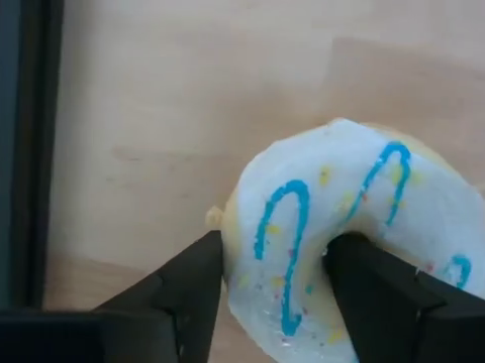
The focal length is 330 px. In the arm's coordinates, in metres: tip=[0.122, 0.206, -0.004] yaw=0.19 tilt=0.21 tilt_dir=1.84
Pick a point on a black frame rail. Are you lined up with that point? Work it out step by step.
Black frame rail: pixel (4, 151)
Going straight down, the gripper lands at: (279, 241)
Error right in the picture ~ -0.086 m
Error up in the picture ~ 0.031 m
Picture right, in the arm's axes = (cos(yaw), sin(yaw)) = (cos(0.19), sin(0.19)) = (0.982, 0.189)
Picture up, in the arm's axes = (-sin(yaw), cos(yaw)) = (-0.189, 0.982)
Move = error right * picture right + error up * picture up = -0.086 * (0.982, 0.189) + 0.031 * (-0.189, 0.982) = (-0.090, 0.014) m
Target = tip + move = (0.122, 0.206) + (-0.090, 0.014) = (0.032, 0.220) m
Length of the move = sqrt((-0.090)**2 + 0.014**2) = 0.091 m
Lined up (within 0.02 m)? 0.091 >= 0.02, so no
